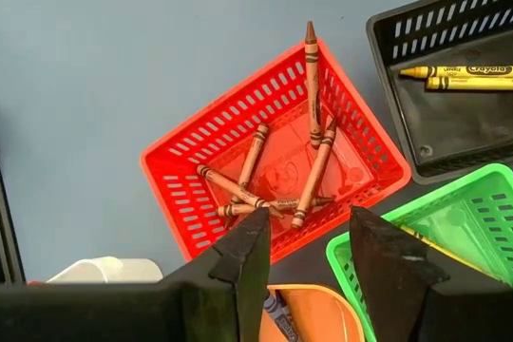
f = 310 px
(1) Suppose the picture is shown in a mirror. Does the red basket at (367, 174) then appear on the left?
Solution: Yes.
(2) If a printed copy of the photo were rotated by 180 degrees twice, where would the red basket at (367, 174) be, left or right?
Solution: Right.
